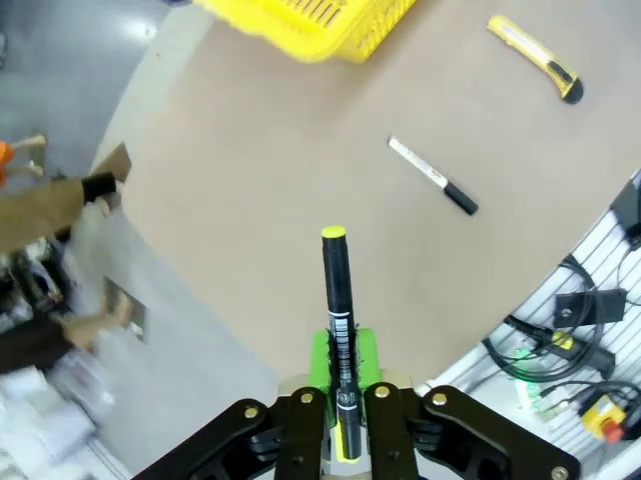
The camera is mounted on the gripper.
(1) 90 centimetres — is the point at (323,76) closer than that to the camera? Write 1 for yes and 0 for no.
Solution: 1
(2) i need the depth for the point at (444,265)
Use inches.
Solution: 18
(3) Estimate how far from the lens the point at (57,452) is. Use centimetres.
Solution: 214
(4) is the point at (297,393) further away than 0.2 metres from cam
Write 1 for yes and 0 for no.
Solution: 0
